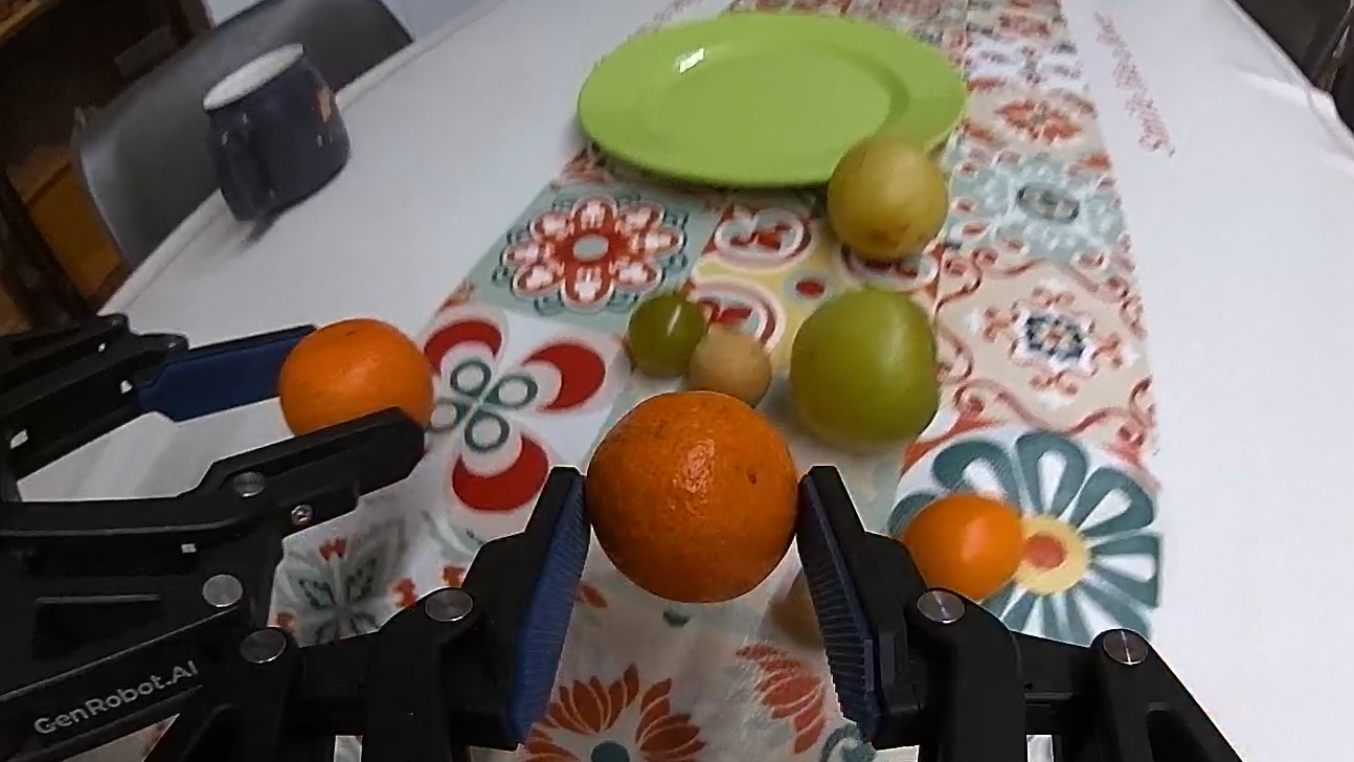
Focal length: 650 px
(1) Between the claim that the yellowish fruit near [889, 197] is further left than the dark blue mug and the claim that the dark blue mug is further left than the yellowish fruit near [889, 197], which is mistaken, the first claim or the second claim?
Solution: The first claim
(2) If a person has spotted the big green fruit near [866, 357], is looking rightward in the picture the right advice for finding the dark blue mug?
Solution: No
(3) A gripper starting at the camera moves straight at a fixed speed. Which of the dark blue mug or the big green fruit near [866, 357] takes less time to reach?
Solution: The big green fruit
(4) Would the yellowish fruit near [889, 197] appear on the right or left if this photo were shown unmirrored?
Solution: Right
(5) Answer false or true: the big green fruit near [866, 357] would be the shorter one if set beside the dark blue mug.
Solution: True
